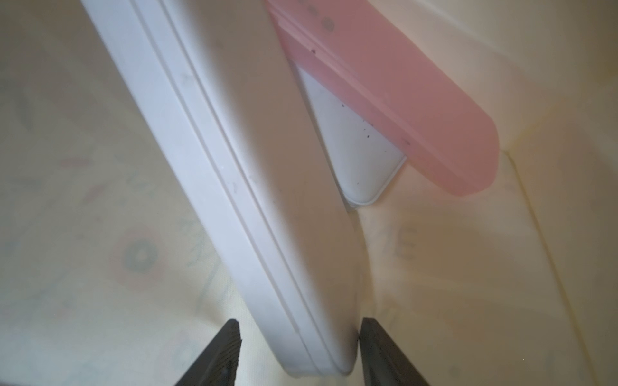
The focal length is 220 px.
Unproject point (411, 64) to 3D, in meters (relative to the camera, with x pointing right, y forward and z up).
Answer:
(0.083, 0.160, 0.096)

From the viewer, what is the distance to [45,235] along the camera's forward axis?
16.0 centimetres

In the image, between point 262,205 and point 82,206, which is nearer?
point 262,205

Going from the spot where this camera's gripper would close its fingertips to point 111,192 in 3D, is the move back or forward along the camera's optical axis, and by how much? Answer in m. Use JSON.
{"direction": "forward", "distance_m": 0.074}

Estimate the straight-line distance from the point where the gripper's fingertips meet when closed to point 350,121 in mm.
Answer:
124

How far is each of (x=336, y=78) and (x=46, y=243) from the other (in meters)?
0.234

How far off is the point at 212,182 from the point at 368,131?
126mm

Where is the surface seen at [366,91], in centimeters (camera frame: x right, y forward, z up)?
(4.2, 13.7, 6.6)

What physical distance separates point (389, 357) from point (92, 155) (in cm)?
23.3

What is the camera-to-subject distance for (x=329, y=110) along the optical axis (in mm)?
148

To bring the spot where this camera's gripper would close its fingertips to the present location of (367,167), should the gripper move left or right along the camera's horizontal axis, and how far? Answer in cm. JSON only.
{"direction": "right", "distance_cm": 4.9}

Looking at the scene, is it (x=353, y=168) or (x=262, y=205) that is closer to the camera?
(x=262, y=205)

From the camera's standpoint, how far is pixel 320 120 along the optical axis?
0.146 meters

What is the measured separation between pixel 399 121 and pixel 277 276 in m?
0.128

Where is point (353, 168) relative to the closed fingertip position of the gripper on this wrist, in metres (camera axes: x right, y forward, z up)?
(0.038, 0.059, 0.073)

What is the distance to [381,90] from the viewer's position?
0.140 metres

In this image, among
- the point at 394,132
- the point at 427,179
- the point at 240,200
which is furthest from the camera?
the point at 427,179

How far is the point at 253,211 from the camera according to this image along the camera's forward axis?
0.209 ft

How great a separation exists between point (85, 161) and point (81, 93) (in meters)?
0.055

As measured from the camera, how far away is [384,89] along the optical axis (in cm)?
14.1

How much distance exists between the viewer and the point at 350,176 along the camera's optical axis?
15.3 cm

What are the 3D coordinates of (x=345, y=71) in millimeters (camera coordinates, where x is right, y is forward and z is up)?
(29, 137, 78)

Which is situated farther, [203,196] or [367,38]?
[367,38]

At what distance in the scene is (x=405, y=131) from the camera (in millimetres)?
147

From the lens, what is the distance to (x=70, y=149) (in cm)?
17.0

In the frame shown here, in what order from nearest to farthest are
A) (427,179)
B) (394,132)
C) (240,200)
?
(240,200), (394,132), (427,179)

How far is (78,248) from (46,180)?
5.7 cm
